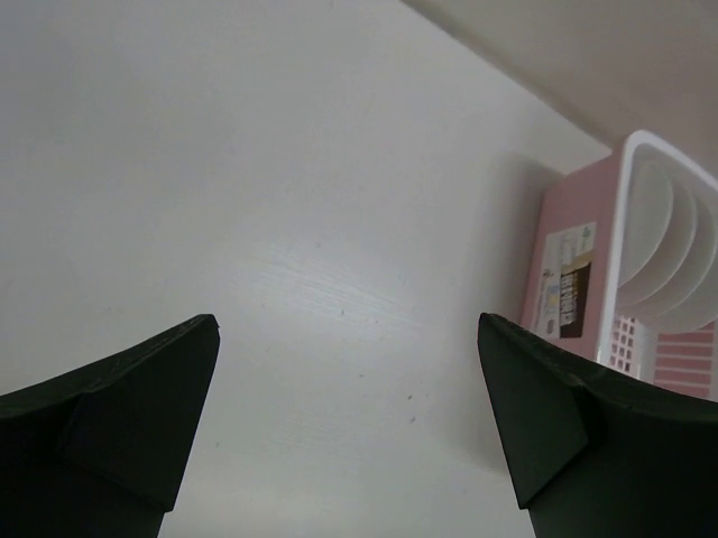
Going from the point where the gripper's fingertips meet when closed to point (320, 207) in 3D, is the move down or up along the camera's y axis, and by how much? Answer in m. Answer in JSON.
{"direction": "up", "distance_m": 0.091}

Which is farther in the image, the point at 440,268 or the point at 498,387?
the point at 440,268

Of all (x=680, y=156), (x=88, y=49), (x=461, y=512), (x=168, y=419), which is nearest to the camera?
(x=168, y=419)

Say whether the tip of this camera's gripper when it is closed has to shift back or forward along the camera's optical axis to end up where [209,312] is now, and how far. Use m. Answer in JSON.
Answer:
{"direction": "forward", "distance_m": 0.275}

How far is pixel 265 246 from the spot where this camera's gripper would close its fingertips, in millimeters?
325

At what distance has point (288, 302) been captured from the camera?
0.461m

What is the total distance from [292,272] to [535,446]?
0.384 m

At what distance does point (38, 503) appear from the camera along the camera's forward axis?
7.0 centimetres

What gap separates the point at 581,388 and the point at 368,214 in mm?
447

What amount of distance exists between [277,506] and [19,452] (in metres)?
0.423

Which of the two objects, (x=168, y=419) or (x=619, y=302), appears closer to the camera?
(x=168, y=419)

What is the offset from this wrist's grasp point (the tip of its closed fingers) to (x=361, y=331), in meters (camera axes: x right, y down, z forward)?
(0.005, 0.047, 0.347)

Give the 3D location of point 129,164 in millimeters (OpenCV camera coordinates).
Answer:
(-217, -104, 407)

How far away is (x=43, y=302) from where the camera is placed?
1.198 feet

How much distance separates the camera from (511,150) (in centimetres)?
64.0

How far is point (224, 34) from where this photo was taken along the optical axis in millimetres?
461

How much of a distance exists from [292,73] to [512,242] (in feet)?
1.198

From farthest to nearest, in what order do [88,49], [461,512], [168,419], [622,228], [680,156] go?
[680,156] → [461,512] → [622,228] → [88,49] → [168,419]

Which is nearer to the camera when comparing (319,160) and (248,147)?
(248,147)

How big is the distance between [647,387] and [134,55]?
0.493 meters

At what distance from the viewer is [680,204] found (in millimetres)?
512

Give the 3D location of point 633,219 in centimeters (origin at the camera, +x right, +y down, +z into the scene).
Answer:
(30.9, -6.4, 49.7)

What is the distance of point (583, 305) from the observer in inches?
19.98

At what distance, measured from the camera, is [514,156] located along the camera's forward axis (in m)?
0.641

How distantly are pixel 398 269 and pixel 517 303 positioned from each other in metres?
0.199

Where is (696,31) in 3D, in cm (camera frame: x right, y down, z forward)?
(40.3, -29.4, 52.6)

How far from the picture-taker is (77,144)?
1.277ft
